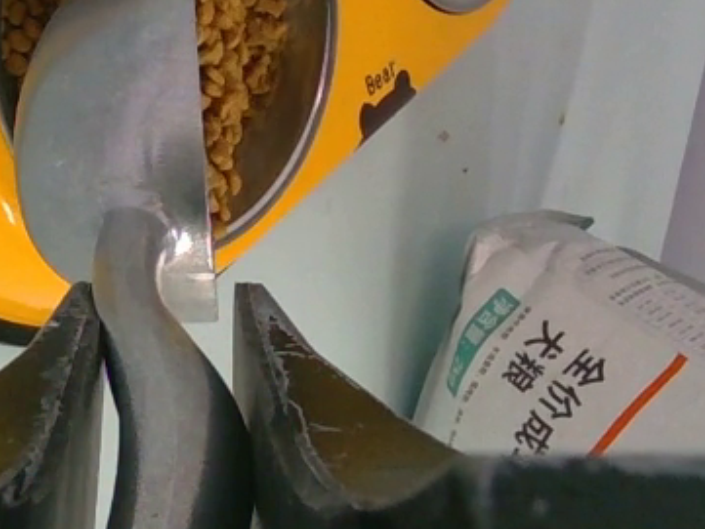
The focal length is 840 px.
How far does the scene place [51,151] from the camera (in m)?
0.15

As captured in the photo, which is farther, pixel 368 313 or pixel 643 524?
pixel 368 313

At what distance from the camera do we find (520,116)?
0.54 meters

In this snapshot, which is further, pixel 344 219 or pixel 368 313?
pixel 368 313

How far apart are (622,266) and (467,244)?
0.09 meters

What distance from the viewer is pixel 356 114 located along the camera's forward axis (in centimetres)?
32.2

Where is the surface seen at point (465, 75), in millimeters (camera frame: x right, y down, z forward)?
(60, -105, 474)

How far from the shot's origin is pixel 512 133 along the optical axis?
1.761 feet

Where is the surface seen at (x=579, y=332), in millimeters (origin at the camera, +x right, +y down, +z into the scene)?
(108, 32, 447)

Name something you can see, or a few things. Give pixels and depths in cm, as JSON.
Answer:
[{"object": "grey metal scoop", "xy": [118, 118], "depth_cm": 15.1}]

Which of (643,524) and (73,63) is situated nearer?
(643,524)

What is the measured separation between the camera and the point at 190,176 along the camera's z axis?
0.15 m

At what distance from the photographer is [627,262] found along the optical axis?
452mm

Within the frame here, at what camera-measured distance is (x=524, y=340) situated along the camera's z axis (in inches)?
18.18

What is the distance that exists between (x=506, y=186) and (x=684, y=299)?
0.14 meters

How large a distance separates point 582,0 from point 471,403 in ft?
0.93

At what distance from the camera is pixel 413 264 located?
475 mm

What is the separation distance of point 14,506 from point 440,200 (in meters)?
0.43
